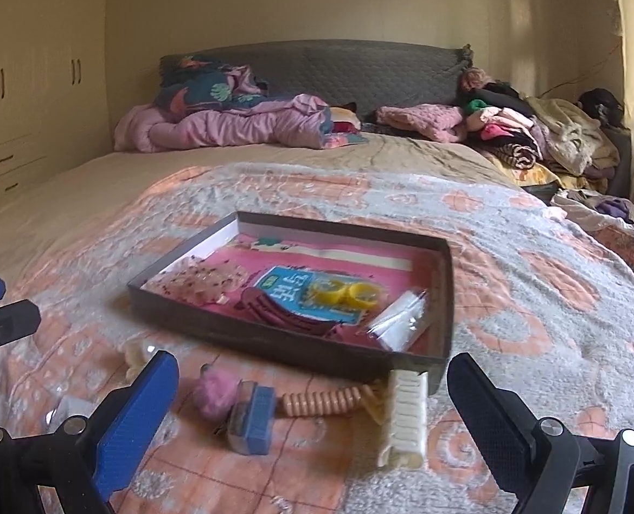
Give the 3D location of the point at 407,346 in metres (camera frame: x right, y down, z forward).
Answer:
(0.077, 0.076, 0.269)

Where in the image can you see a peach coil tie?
[324, 401]

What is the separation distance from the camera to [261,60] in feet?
6.291

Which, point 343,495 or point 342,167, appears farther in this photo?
point 342,167

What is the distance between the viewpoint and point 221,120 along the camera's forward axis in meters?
1.372

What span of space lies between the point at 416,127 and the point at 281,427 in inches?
64.46

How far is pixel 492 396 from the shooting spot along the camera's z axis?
7.7 centimetres

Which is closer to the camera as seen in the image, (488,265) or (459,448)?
(459,448)

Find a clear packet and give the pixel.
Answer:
[397, 316]

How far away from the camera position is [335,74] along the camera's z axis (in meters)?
1.870

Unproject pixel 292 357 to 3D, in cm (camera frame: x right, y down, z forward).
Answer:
(-1.9, 7.8, 25.0)

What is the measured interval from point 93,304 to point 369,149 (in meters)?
1.156

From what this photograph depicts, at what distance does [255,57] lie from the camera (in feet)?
6.306

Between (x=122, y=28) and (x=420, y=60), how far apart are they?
7.988ft

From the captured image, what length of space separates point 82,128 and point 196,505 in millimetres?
2977

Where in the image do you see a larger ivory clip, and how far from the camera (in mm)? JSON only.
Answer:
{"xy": [405, 419], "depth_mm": 179}

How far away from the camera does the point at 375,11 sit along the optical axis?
1.793 m

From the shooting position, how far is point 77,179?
1013 mm

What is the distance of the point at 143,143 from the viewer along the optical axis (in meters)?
1.415

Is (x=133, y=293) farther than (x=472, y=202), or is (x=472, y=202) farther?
(x=472, y=202)

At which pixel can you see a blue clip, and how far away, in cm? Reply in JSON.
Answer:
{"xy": [254, 416], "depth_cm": 18.8}
